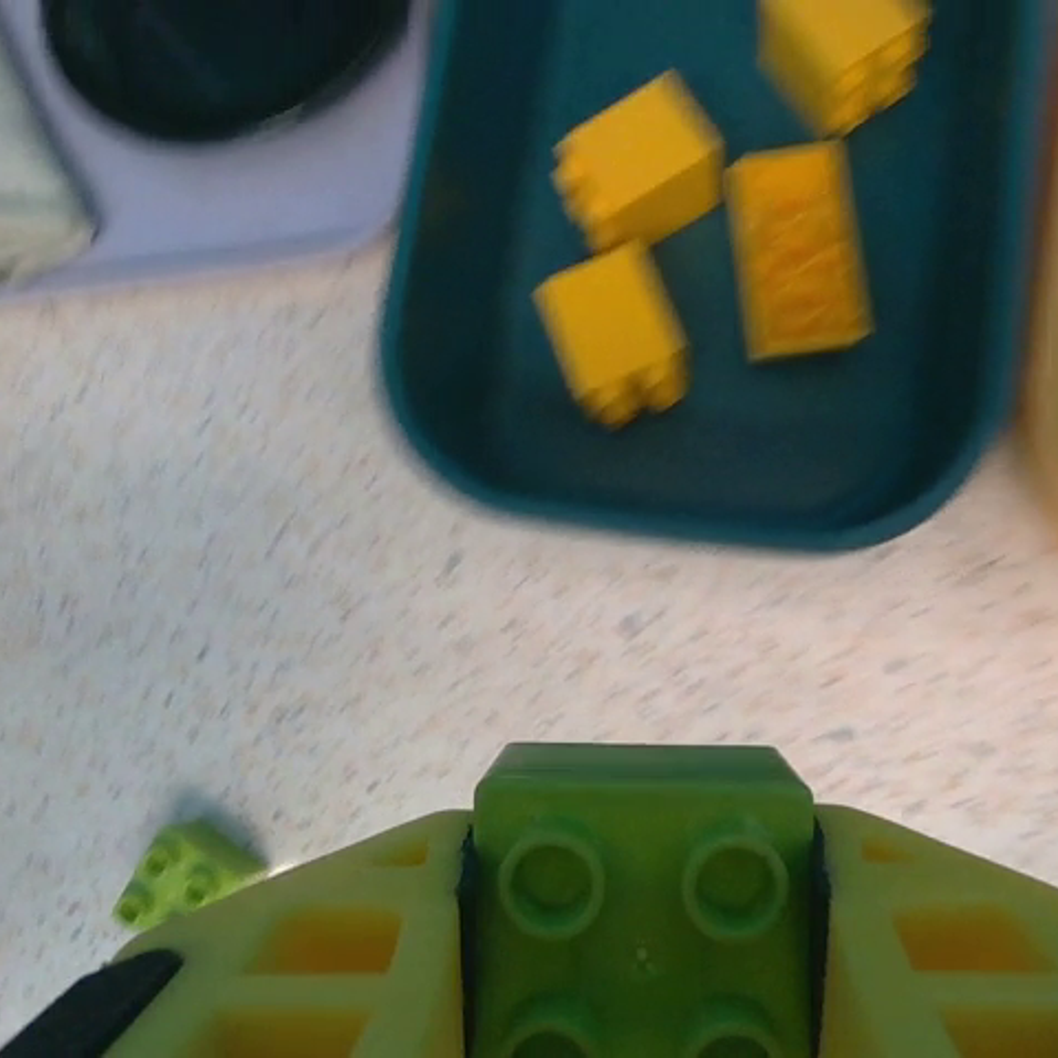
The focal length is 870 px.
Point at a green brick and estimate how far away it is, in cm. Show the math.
Pixel: (640, 869)
Opposite edges: (476, 900), (807, 904)
Apparent size = √((807 - 476)² + (904 - 900)²) = 331 px
True size ≈ 3.0 cm
Depth = focal length · true size / apparent size = 870 · 3.0 / 331 = 7.9 cm
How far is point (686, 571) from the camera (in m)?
0.276
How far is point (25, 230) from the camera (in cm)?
31.2
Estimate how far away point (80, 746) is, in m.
0.297
